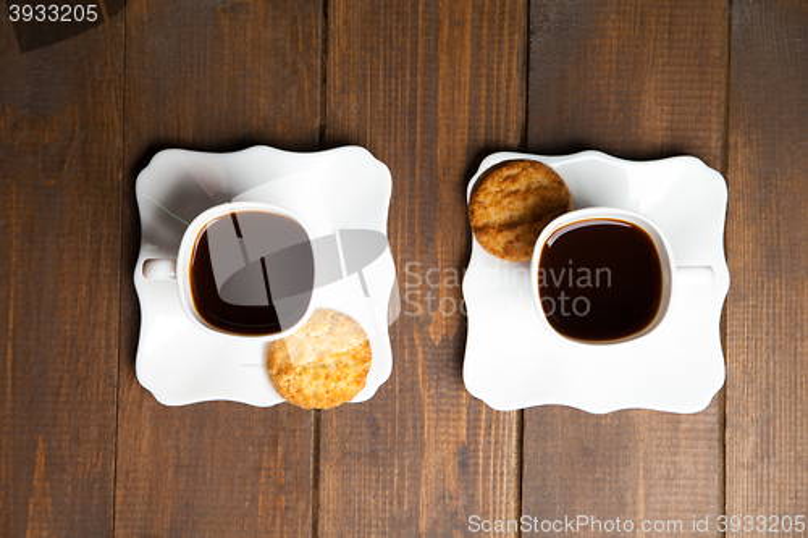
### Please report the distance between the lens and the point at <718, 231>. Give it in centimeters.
35cm.

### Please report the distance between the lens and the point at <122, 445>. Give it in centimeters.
36cm.

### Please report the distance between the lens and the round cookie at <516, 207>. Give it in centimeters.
34cm.

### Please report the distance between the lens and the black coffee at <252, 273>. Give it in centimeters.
32cm.

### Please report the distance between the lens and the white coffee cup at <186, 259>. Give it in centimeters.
31cm.

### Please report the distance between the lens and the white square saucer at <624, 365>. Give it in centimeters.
35cm.

